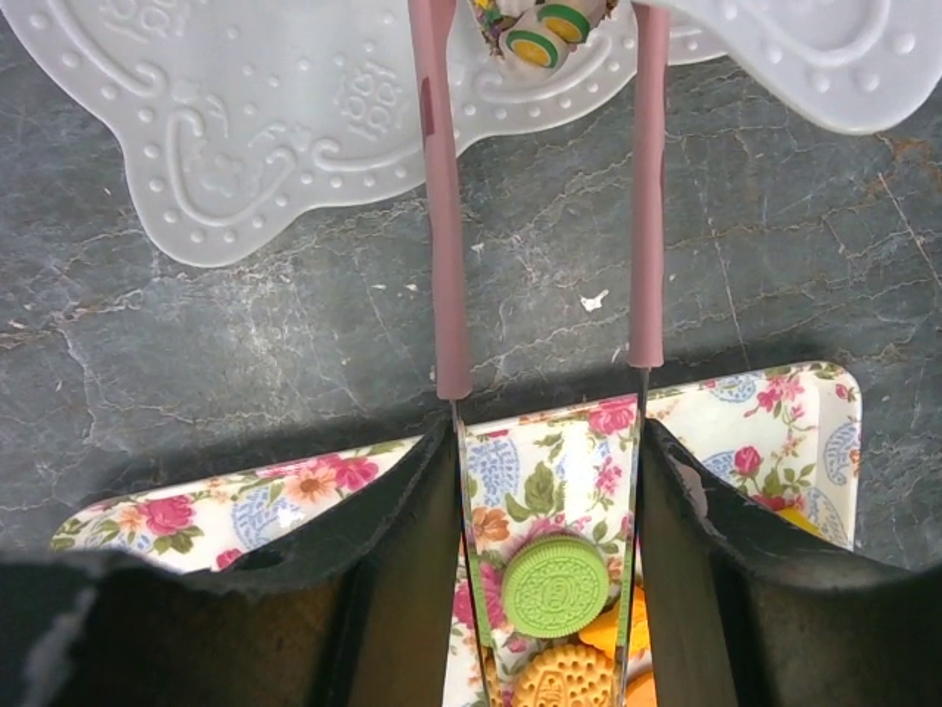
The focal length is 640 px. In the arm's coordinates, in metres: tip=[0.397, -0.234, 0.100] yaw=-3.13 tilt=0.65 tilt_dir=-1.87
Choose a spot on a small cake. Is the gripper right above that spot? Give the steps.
Small cake: at (535, 40)
Spot straight below the gripper: (497, 344)
Gap right in the picture ≈ 0.006 m
Gap up in the picture ≈ 0.092 m
Picture right, in the arm's axes = (cos(yaw), sin(yaw)) = (cos(-3.13), sin(-3.13)) = (-1.000, -0.012)
Picture up, in the arm's axes = (-sin(yaw), cos(yaw)) = (0.012, -1.000)
Move = gap right × picture right + gap up × picture up = 0.006 × (-1.000, -0.012) + 0.092 × (0.012, -1.000) = (-0.005, -0.092) m
Target = tip + move = (0.397, -0.234) + (-0.005, -0.092) = (0.392, -0.326) m
Distance to move = √((-0.005)² + (-0.092)²) = 0.092 m
Lined up (within 0.02 m)? 0.092 ≥ 0.02, so no
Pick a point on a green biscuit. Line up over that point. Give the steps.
Green biscuit: at (554, 584)
Spot straight below the gripper: (497, 344)
Gap right in the picture ≈ 0.018 m
Gap up in the picture ≈ -0.098 m
Picture right, in the arm's axes = (cos(yaw), sin(yaw)) = (cos(-3.13), sin(-3.13)) = (-1.000, -0.012)
Picture up, in the arm's axes = (-sin(yaw), cos(yaw)) = (0.012, -1.000)
Move = gap right × picture right + gap up × picture up = 0.018 × (-1.000, -0.012) + (-0.098) × (0.012, -1.000) = (-0.019, 0.098) m
Target = tip + move = (0.397, -0.234) + (-0.019, 0.098) = (0.378, -0.136) m
Distance to move = √((-0.019)² + 0.098²) = 0.100 m
Already lined up (within 0.02 m)? 0.100 ≥ 0.02, so no
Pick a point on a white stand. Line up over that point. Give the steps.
White stand: at (264, 134)
Spot straight below the gripper: (497, 344)
Gap right in the picture ≈ -0.067 m
Gap up in the picture ≈ 0.071 m
Picture right, in the arm's axes = (cos(yaw), sin(yaw)) = (cos(-3.13), sin(-3.13)) = (-1.000, -0.012)
Picture up, in the arm's axes = (-sin(yaw), cos(yaw)) = (0.012, -1.000)
Move = gap right × picture right + gap up × picture up = -0.067 × (-1.000, -0.012) + 0.071 × (0.012, -1.000) = (0.068, -0.070) m
Target = tip + move = (0.397, -0.234) + (0.068, -0.070) = (0.465, -0.304) m
Distance to move = √(0.068² + (-0.070)²) = 0.098 m
Already lined up (within 0.02 m)? 0.098 ≥ 0.02, so no
